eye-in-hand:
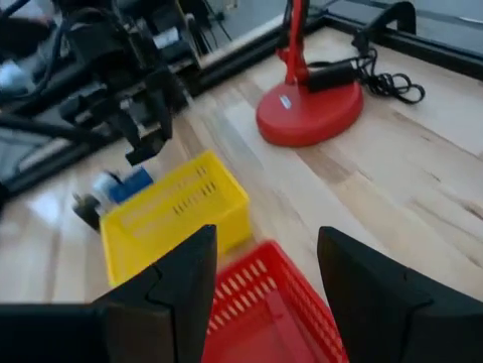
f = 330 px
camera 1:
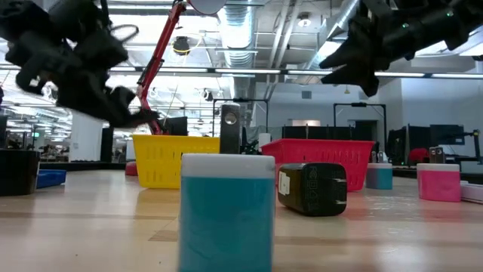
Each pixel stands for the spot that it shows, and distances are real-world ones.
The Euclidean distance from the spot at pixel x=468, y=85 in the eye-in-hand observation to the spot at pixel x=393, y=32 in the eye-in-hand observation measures 17.5 centimeters.
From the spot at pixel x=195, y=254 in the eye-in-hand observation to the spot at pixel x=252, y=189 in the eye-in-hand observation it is 32.5 centimeters.
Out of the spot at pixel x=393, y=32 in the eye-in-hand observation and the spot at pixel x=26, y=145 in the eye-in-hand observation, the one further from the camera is the spot at pixel x=26, y=145 in the eye-in-hand observation.
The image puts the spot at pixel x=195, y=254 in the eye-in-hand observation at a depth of 8.1 centimeters.
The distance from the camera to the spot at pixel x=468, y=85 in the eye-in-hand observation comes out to 39.3 centimeters.
